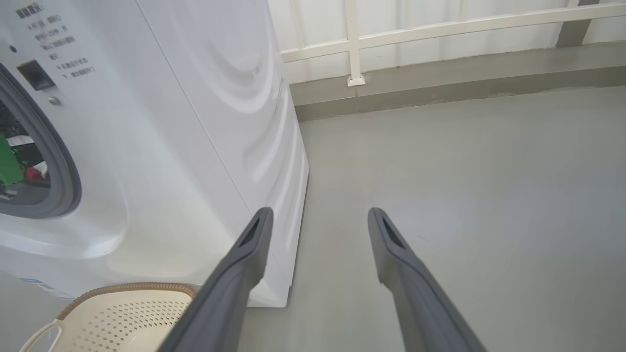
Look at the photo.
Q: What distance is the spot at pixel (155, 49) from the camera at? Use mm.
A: About 193 mm.
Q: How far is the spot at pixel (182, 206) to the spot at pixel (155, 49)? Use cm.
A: 15.0 cm or so.
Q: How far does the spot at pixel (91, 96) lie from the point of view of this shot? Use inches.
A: Approximately 7.1 in.
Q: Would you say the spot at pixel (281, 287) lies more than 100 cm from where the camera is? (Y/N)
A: N
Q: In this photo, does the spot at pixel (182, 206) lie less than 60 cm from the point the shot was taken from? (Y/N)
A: Y
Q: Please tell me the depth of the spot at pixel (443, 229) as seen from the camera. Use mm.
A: 556 mm or so.
